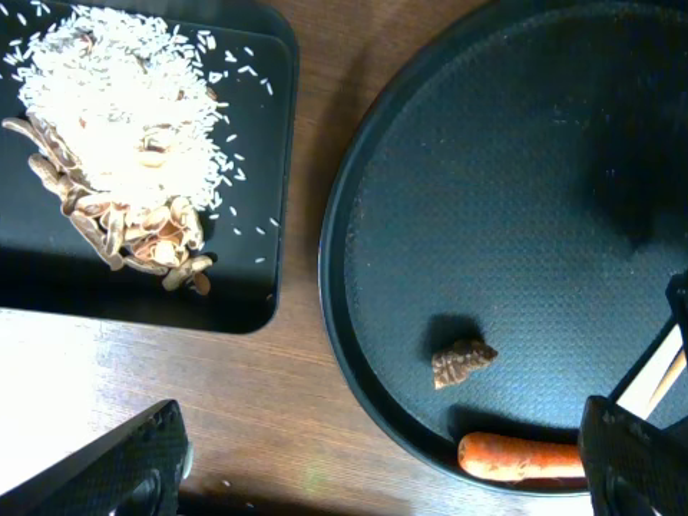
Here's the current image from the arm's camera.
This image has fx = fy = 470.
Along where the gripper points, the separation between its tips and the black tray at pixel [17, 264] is 0.20m.
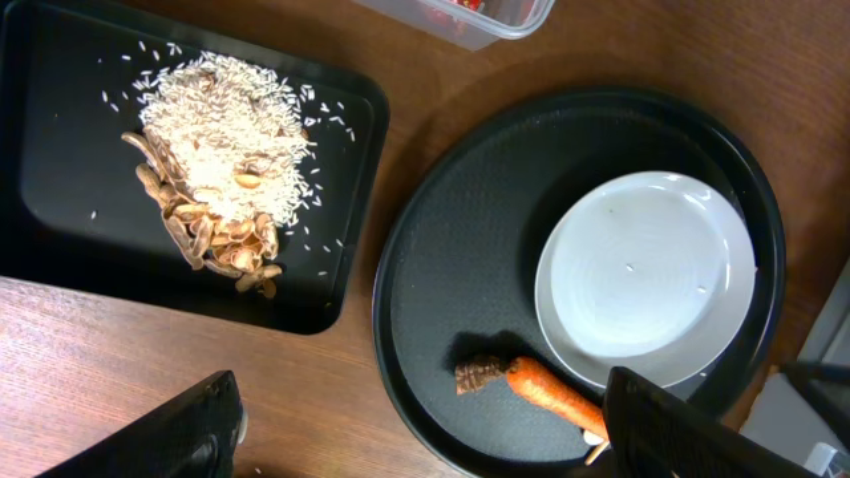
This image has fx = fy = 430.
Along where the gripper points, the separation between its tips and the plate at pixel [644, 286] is 0.25m.
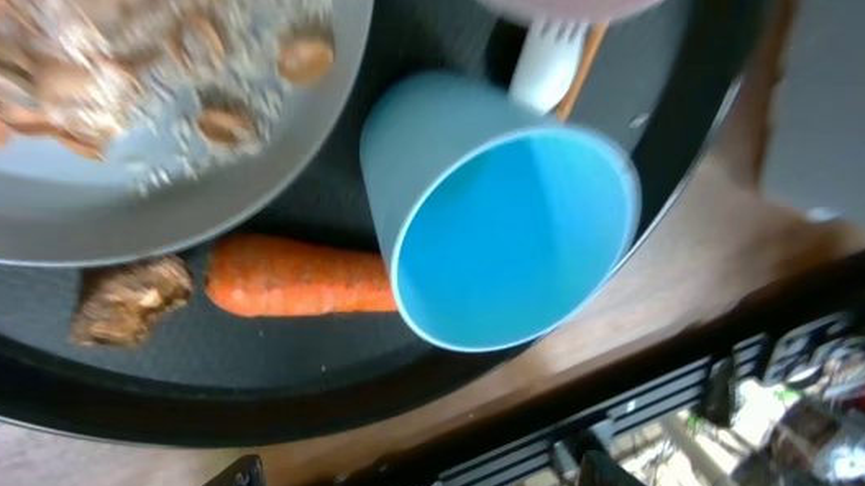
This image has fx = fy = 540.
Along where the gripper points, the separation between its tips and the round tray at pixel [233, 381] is 0.15m.
